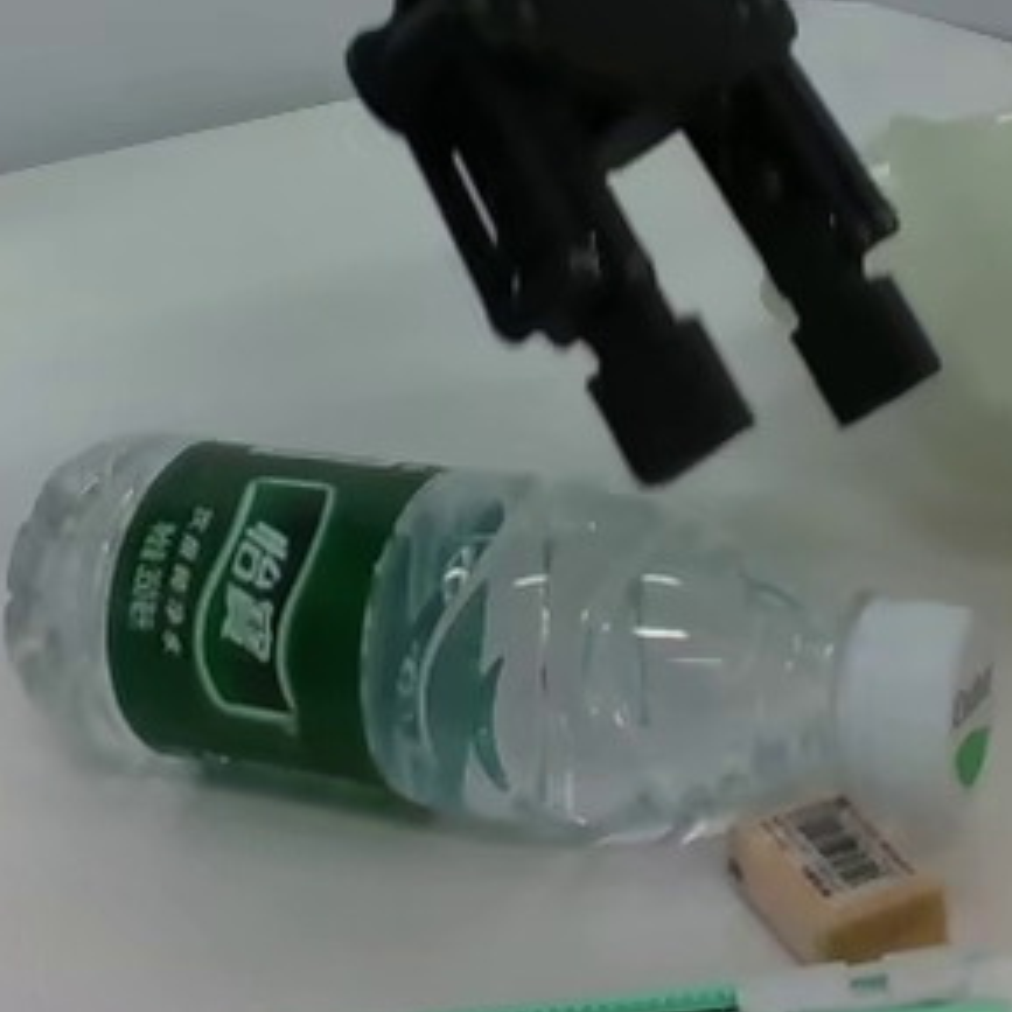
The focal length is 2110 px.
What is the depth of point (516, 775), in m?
0.352
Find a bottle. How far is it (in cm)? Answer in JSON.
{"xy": [442, 635], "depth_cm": 35.6}
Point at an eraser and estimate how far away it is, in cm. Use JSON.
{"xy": [838, 870], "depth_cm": 33.4}
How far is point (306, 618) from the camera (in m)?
0.364
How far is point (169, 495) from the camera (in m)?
0.389
